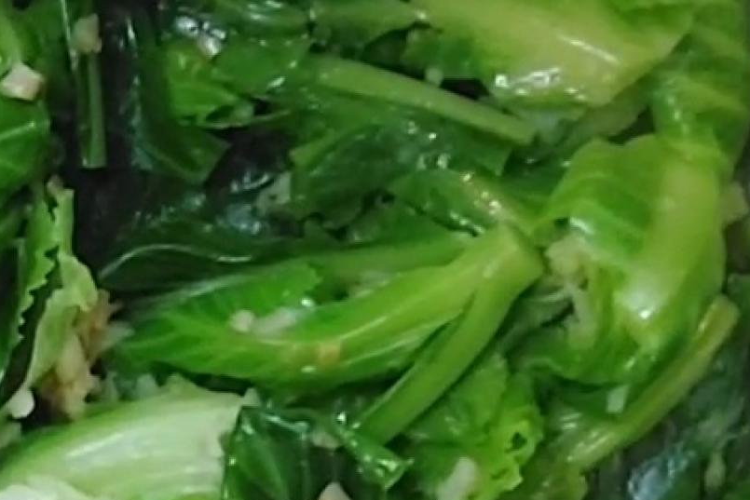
the green leafy vegetable at column 324, row 330 distance from lens (centimetres): 41.0
spatial distance the spot at column 195, row 194 to the green leafy vegetable at column 324, row 330 (centimetres): 3.5
depth to the spot at column 546, row 141 (centimetres): 42.5
the spot at column 195, row 194 distance from viewpoint (centimetres): 43.2
